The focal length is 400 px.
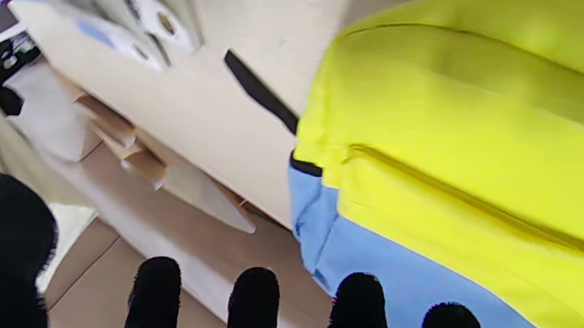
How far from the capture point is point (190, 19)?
0.385m

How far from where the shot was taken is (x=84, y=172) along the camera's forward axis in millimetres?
831

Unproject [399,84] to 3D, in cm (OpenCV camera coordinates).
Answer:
(4.9, -3.6, 20.1)

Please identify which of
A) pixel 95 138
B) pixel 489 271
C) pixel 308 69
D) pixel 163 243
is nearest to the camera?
pixel 489 271

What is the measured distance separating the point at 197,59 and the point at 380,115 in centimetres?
27.5

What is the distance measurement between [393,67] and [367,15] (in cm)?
7.1

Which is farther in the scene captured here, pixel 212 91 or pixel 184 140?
pixel 184 140

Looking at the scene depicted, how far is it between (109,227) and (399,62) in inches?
27.45

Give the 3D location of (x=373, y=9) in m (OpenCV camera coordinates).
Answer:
(0.045, -0.088, 0.249)

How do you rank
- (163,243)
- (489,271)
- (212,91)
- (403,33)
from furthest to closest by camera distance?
1. (163,243)
2. (212,91)
3. (489,271)
4. (403,33)

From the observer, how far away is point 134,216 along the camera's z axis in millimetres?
738

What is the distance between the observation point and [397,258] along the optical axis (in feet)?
1.027

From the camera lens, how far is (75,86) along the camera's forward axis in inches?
40.38

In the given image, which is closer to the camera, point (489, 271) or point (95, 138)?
point (489, 271)

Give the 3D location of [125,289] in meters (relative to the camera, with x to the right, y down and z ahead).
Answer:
(-0.286, 0.216, 0.645)

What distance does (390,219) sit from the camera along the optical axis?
0.927 ft

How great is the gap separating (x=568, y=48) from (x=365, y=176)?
0.133 m

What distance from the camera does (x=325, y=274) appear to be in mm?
380

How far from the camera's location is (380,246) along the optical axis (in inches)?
12.52

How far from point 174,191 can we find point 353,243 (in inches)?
21.17

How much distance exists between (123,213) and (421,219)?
640 millimetres

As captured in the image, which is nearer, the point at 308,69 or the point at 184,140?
the point at 308,69

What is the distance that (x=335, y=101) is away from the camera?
24.4 cm
